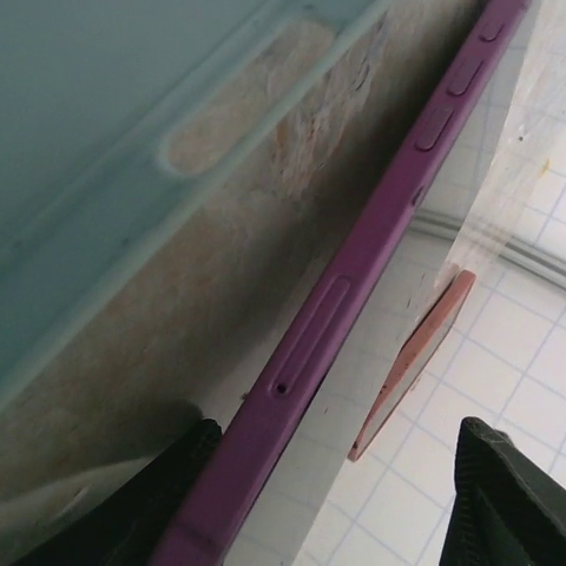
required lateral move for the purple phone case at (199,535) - left
